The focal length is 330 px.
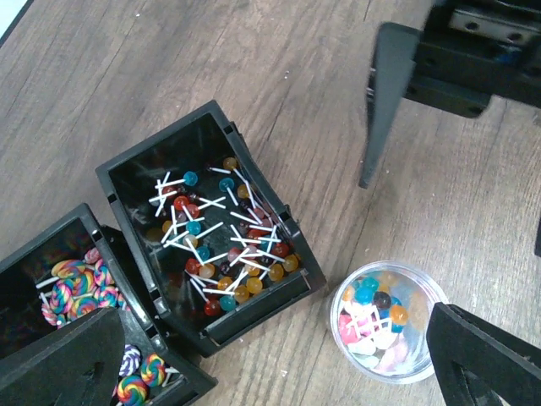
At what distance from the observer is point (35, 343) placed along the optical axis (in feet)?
0.237

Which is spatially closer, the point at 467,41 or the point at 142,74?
the point at 467,41

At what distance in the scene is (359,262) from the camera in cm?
31.1

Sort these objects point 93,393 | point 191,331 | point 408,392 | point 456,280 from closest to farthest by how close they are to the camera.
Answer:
point 93,393 → point 191,331 → point 408,392 → point 456,280

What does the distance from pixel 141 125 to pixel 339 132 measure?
0.743 feet

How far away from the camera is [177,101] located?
0.388 m

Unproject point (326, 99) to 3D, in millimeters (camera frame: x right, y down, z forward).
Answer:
(58, -118, 367)

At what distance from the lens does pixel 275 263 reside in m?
0.312

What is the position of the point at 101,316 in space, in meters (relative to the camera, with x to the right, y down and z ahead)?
(-0.045, 0.029, 0.085)

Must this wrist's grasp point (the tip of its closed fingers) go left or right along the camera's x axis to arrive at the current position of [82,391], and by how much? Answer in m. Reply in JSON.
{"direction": "left", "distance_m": 0.048}

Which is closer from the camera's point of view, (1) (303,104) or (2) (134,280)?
(2) (134,280)

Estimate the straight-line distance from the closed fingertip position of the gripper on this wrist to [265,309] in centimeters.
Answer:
19.0

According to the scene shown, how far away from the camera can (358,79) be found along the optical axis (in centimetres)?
36.9

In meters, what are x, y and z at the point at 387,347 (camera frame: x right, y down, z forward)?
(0.090, 0.112, 0.260)

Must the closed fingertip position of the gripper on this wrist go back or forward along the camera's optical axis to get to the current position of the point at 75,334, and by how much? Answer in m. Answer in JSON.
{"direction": "back", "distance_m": 0.020}

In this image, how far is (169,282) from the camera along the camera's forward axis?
0.884 ft

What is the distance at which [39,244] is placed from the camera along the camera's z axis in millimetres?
278

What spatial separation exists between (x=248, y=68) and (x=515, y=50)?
0.288 metres

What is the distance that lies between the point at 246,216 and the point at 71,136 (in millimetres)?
242

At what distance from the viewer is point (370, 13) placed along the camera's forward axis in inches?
15.50

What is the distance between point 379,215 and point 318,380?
0.160 m

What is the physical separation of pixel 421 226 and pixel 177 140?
0.240 meters

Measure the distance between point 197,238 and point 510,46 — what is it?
27.6 cm

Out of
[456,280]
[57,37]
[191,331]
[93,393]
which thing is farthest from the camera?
[57,37]

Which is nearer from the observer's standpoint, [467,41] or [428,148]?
[467,41]

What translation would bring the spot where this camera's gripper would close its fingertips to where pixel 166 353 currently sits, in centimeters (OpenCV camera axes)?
(-7.7, 7.0, 13.7)

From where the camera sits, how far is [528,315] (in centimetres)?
28.3
